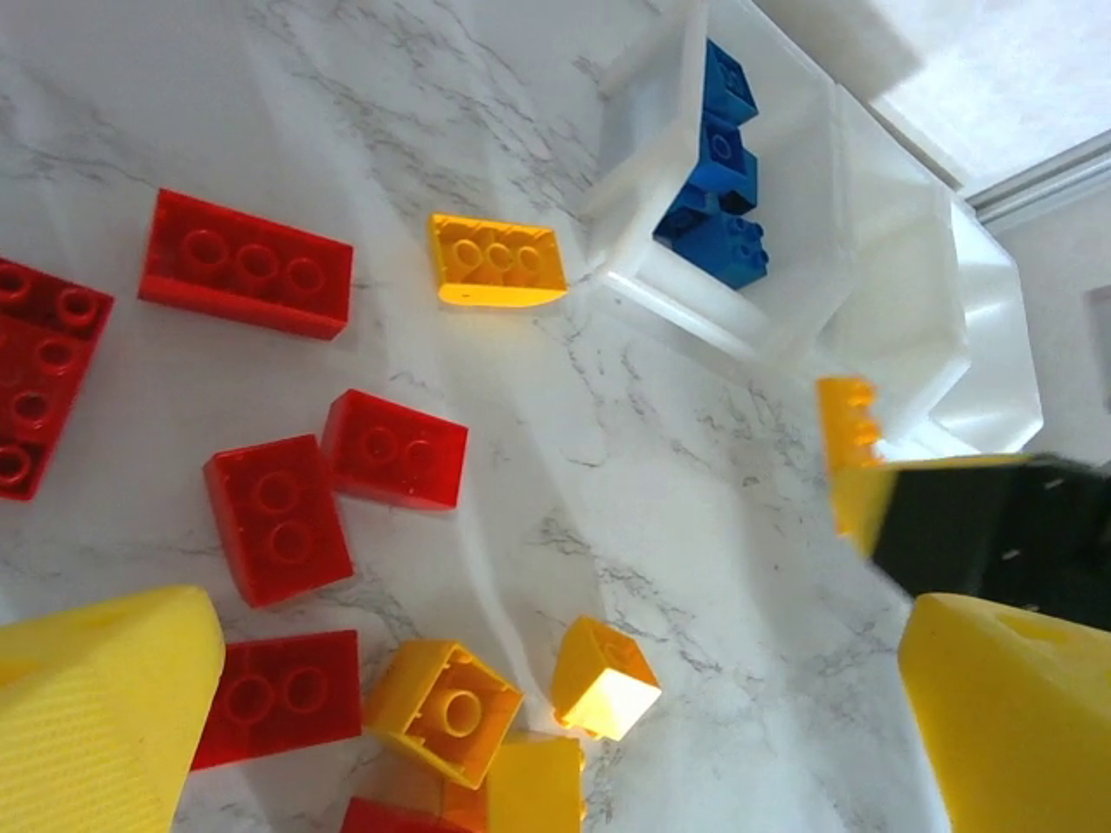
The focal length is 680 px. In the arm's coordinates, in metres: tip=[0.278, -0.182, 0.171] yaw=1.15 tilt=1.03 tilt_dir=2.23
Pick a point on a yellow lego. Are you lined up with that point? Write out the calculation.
Yellow lego: at (849, 448)
Going straight down, the gripper lands at: (269, 638)
Offset right in the picture: about 0.188 m
Offset up in the picture: about 0.075 m
Picture right, in the arm's axes = (cos(yaw), sin(yaw)) = (cos(1.15), sin(1.15)) = (0.408, 0.913)
Picture up, in the arm's axes = (-sin(yaw), cos(yaw)) = (-0.913, 0.408)
Move = offset right * picture right + offset up * picture up = 0.188 * (0.408, 0.913) + 0.075 * (-0.913, 0.408) = (0.008, 0.202) m
Goal = tip + move = (0.278, -0.182) + (0.008, 0.202) = (0.286, 0.020) m
Distance to move = sqrt(0.008^2 + 0.202^2) = 0.202 m
Lined up (within 0.02 m)? 0.202 >= 0.02, so no
